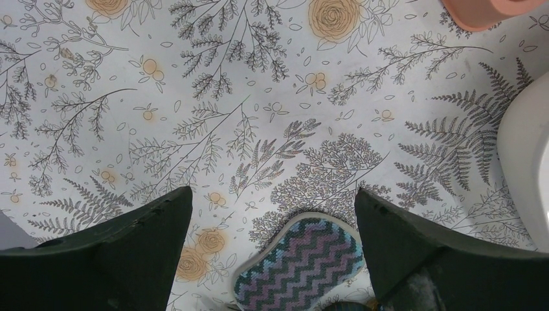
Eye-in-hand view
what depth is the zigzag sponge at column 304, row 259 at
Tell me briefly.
Along the camera's viewing axis, the zigzag sponge at column 304, row 259 is 10.6 inches out.
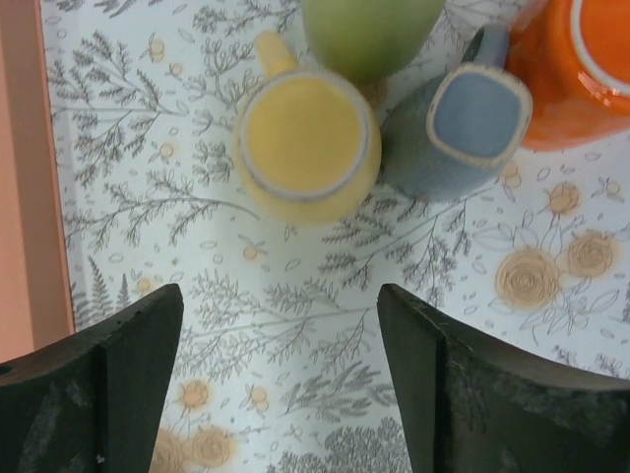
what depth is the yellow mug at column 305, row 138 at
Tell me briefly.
Along the camera's viewing axis, the yellow mug at column 305, row 138 is 7.0 inches out.
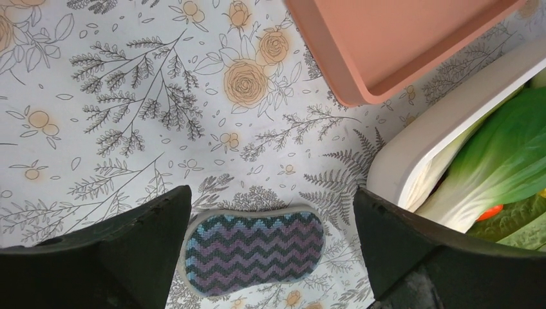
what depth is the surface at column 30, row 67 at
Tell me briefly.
Along the camera's viewing axis, the surface at column 30, row 67 is 7.5 inches out.
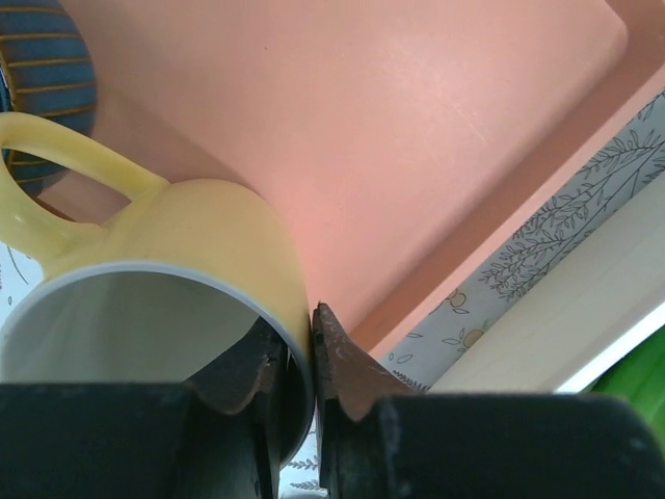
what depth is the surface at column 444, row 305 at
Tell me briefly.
Along the camera's viewing axis, the surface at column 444, row 305 is 9.9 inches out.
